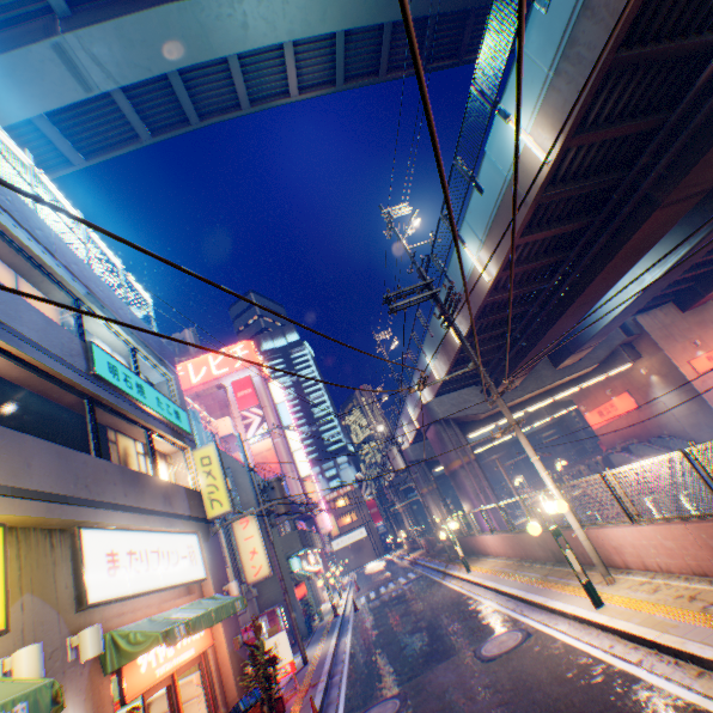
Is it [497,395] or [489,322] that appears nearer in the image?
[497,395]

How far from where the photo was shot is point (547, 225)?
12.9 m

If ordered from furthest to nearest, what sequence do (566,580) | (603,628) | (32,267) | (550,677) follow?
(566,580) → (32,267) → (603,628) → (550,677)

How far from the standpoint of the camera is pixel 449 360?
68.9 ft

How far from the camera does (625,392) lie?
102 ft

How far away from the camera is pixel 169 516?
10.2m

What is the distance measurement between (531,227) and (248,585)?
66.6 ft

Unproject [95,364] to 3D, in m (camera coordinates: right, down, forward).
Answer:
(-6.20, 0.19, 9.22)

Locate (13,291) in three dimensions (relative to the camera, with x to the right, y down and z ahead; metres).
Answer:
(-2.43, -0.46, 2.77)

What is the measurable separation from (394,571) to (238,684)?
26537 millimetres

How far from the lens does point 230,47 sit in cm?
1671

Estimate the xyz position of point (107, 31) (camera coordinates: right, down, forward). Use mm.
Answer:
(-9472, -12351, 14850)

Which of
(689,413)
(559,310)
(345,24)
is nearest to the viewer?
(559,310)

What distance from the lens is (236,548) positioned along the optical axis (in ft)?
66.5

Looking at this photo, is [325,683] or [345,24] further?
[345,24]

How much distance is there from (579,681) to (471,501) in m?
18.4

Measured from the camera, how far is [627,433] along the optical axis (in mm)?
32645

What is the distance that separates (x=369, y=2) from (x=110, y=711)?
2467 cm

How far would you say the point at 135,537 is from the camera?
27.9ft

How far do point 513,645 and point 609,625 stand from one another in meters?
2.49

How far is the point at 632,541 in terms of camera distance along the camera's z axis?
855 centimetres

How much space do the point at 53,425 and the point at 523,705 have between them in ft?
33.8

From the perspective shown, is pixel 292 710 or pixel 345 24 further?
pixel 345 24
